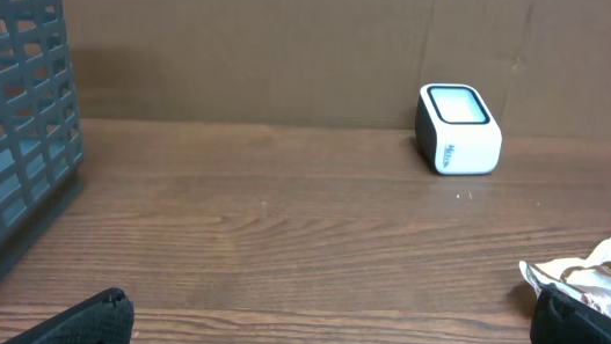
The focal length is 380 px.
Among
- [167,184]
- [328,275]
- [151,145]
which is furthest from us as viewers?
[151,145]

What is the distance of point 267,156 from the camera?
53.9 cm

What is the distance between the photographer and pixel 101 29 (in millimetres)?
613

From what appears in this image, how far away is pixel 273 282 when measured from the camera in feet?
1.094

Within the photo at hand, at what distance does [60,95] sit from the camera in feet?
1.259

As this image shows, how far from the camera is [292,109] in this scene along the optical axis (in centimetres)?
64.6

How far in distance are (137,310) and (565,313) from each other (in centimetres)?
30.7

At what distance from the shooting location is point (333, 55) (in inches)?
23.45

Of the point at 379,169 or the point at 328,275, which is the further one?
the point at 379,169

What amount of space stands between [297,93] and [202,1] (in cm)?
19.7

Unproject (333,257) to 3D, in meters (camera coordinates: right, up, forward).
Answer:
(0.027, -0.083, 0.361)

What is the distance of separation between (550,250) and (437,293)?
0.484ft

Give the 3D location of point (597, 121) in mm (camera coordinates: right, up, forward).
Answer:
(498, 87, 610)

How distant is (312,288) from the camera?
32.7 cm

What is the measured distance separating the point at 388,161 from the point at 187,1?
0.386 meters

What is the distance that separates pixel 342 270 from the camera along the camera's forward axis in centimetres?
34.7

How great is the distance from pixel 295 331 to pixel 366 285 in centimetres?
7.8

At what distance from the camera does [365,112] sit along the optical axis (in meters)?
0.636

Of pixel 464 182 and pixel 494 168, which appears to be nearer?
pixel 464 182

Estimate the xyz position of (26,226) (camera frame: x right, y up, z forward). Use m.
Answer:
(-0.255, -0.050, 0.355)

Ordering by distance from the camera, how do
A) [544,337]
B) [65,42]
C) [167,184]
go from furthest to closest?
[167,184]
[65,42]
[544,337]

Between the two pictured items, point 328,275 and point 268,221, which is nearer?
point 328,275

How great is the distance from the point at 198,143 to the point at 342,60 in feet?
0.842
